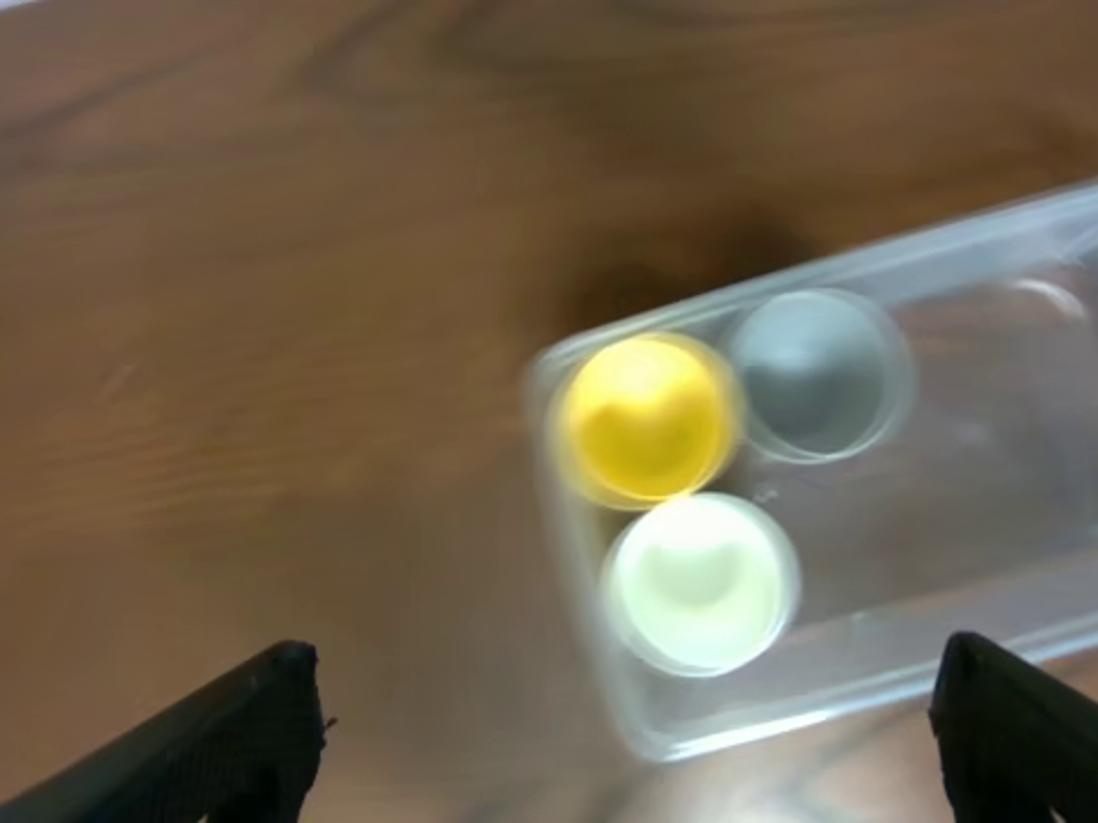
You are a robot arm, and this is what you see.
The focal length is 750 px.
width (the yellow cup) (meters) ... 0.08
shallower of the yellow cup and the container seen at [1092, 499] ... yellow cup
